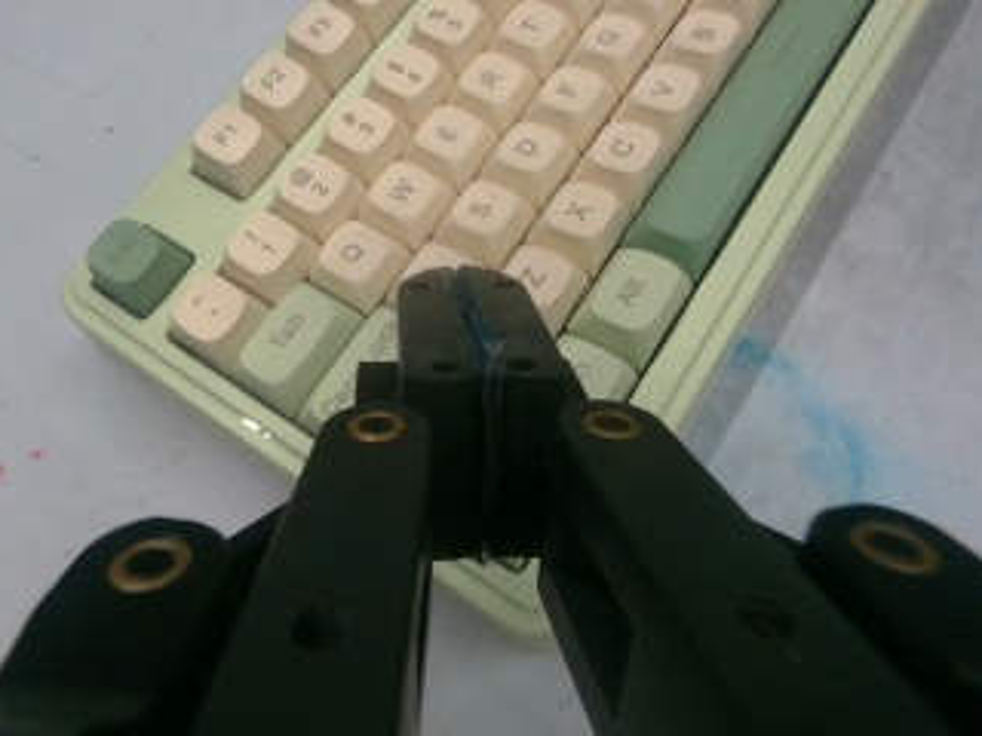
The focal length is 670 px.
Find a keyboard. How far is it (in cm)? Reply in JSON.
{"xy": [581, 145], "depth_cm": 15.5}
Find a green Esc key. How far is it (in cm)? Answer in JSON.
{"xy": [136, 265], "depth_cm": 15.2}
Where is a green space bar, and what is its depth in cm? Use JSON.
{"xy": [679, 228], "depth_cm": 13.8}
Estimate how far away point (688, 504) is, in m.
0.065
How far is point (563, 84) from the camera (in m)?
0.157
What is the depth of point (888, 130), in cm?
16.9
